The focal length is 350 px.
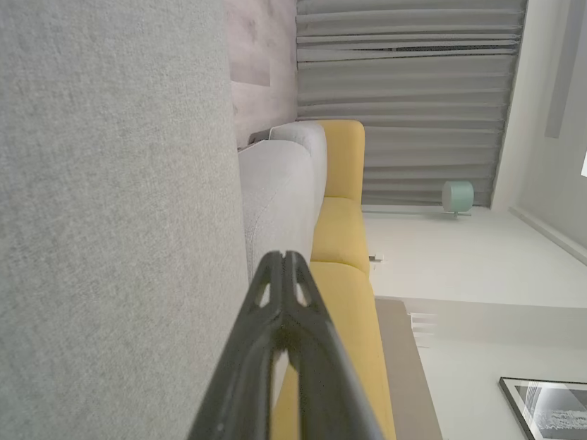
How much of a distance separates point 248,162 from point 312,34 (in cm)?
283.7

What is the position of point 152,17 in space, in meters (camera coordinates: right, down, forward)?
(-0.084, -0.121, 0.202)

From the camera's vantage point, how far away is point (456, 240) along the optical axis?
2834 mm

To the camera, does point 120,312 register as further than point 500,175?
No

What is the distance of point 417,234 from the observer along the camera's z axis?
2.96 meters

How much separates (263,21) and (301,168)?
125.8 centimetres

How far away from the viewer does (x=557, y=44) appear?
119.54 inches

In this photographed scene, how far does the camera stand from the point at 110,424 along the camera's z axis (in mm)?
164

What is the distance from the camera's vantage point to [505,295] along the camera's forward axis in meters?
2.03

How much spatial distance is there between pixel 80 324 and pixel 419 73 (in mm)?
3732

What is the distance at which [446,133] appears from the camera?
347.9cm

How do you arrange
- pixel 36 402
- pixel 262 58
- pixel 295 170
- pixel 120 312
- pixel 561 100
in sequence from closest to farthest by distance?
pixel 36 402 → pixel 120 312 → pixel 295 170 → pixel 262 58 → pixel 561 100

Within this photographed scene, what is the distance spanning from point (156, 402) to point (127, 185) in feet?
0.44

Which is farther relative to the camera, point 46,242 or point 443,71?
point 443,71

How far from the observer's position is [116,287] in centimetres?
16.9

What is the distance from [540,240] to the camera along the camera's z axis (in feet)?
9.26

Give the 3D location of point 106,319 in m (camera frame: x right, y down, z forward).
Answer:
(-0.092, 0.049, 0.162)

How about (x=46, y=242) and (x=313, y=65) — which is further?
(x=313, y=65)

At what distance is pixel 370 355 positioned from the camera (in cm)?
114.0

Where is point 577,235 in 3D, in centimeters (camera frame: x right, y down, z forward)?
(221.6, 11.8, 269.4)

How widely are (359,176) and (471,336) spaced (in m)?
1.43

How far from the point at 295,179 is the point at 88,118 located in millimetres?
941

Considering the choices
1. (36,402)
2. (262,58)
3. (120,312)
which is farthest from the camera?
(262,58)
